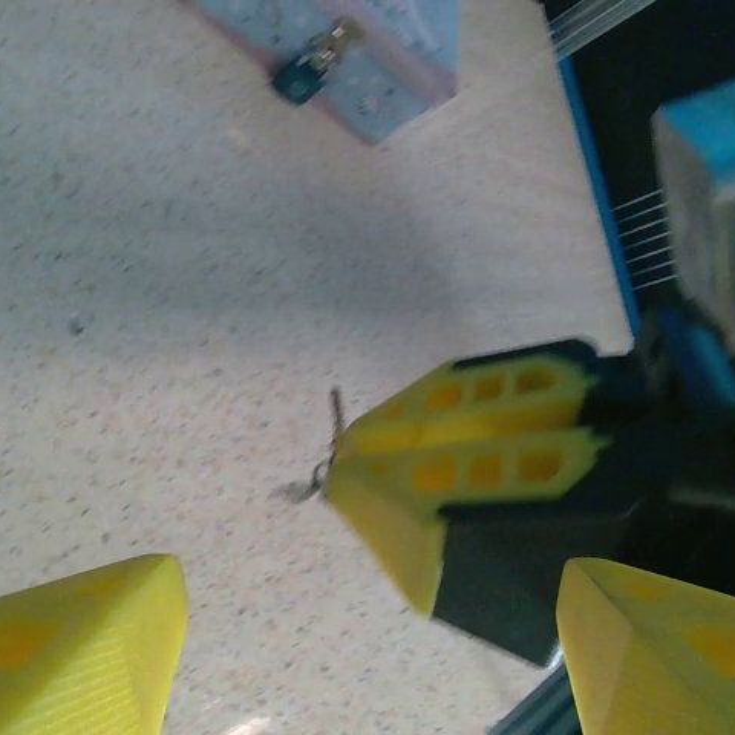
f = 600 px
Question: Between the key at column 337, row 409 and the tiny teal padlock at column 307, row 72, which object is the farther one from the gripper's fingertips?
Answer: tiny teal padlock

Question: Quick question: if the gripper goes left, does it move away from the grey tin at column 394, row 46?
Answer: Yep.

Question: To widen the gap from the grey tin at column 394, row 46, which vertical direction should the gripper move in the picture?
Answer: down

